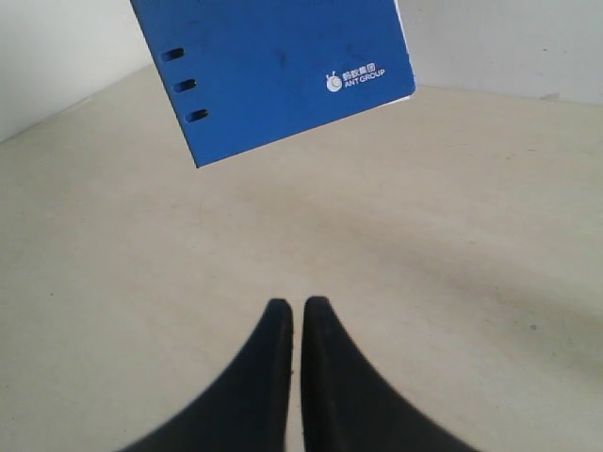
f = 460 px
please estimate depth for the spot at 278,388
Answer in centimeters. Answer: 7.6 centimetres
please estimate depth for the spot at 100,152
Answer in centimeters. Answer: 75.9 centimetres
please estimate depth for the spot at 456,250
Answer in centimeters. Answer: 43.3 centimetres
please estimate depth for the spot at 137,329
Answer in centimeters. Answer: 43.8 centimetres
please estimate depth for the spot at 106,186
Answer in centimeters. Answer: 66.2 centimetres
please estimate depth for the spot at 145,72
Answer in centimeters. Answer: 103.4 centimetres
